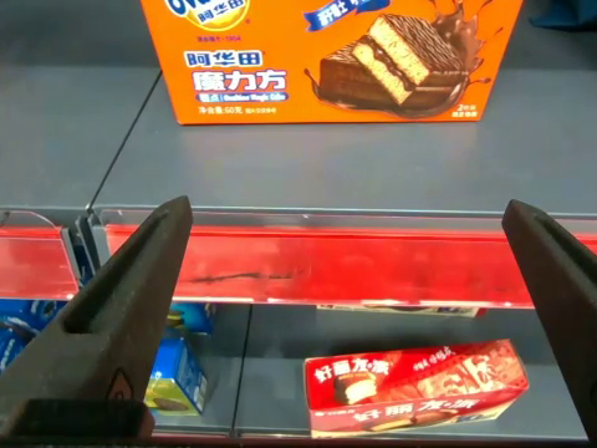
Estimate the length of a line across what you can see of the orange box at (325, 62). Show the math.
Actual size ≈ 17.3 cm
Opposite edges: (161, 62), (500, 62)
Size in pixels = 500 − 161 = 339 px
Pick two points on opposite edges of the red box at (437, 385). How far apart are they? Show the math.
Actual size ≈ 23.6 cm
Opposite edges: (308, 399), (525, 376)
Size in pixels = √((525 − 308)² + (399 − 376)²) = 218 px
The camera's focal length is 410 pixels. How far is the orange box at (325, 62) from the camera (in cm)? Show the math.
Depth = focal length × actual size ÷ size in pixels = 410 × 17.3 ÷ 339 = 20.9 cm
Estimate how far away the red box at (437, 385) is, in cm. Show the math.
Depth = focal length × actual size ÷ size in pixels = 410 × 23.6 ÷ 218 = 44.4 cm
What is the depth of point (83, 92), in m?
0.25
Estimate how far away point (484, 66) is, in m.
0.21
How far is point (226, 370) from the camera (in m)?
0.54
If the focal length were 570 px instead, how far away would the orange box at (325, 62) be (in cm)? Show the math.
Depth = focal length × actual size ÷ size in pixels = 570 × 17.3 ÷ 339 = 29.1 cm
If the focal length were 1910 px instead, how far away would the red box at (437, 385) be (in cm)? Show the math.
Depth = focal length × actual size ÷ size in pixels = 1910 × 23.6 ÷ 218 = 206.8 cm
